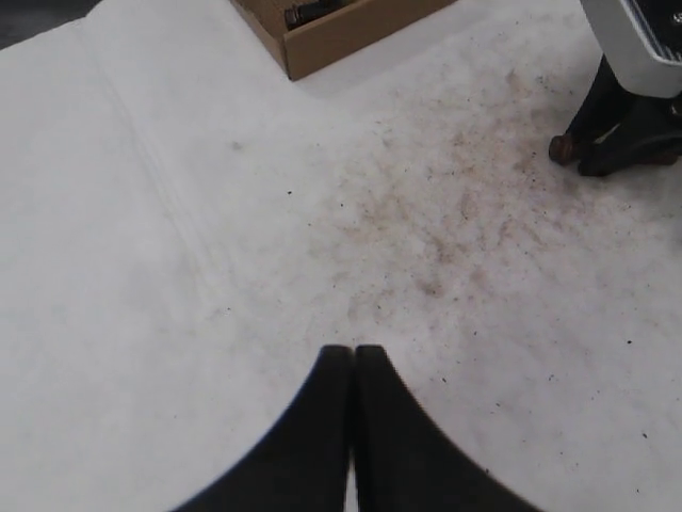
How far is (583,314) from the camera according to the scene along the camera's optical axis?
11.39 inches

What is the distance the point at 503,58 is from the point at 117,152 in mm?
280

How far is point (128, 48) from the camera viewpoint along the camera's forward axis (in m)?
0.411

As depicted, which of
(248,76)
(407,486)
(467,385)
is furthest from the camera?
(248,76)

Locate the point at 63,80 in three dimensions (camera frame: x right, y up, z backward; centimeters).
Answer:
(-21.0, 11.5, -40.0)

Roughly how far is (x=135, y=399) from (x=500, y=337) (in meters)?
0.198

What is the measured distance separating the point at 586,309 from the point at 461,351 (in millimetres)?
73

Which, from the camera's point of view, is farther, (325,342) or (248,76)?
(248,76)

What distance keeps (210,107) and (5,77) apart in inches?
6.61

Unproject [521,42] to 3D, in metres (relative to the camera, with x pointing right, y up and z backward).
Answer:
(0.131, 0.139, -0.388)

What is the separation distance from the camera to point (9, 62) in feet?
1.358

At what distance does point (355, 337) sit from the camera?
0.291 metres

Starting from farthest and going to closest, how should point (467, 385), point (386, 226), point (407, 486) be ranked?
point (386, 226), point (467, 385), point (407, 486)

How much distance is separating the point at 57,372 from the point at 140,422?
59 millimetres

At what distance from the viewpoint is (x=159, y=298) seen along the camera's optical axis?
1.017ft

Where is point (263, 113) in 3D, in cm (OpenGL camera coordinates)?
(-5.5, 8.4, -37.2)

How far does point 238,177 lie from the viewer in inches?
13.66

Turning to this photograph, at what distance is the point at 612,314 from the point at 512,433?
8.7cm

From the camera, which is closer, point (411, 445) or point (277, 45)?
point (411, 445)

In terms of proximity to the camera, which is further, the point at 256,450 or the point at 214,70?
the point at 214,70

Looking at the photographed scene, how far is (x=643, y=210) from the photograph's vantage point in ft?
1.039

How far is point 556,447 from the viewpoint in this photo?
259 mm

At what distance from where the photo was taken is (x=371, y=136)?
356 millimetres
